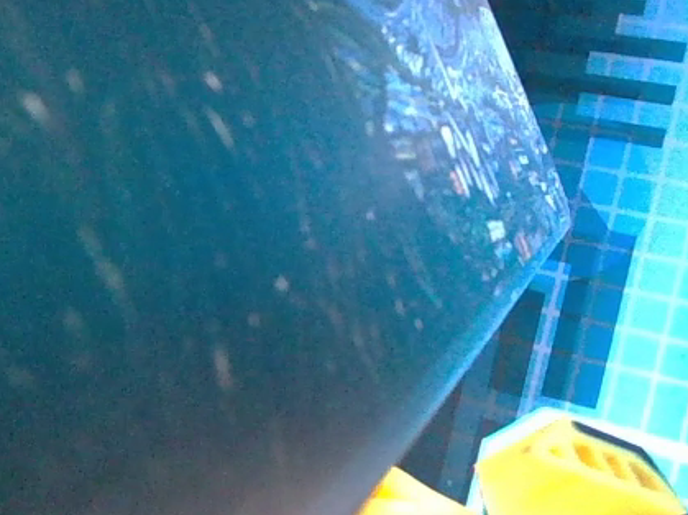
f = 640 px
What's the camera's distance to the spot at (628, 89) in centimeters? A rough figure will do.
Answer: ~66 cm
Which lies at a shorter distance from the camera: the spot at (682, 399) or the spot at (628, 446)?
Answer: the spot at (628, 446)
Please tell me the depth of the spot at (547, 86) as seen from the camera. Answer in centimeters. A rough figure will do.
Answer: ~67 cm
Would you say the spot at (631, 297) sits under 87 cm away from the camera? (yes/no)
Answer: yes
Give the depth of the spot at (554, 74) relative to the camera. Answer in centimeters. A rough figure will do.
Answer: ~67 cm
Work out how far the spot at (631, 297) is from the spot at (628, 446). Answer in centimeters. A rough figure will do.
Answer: ~47 cm
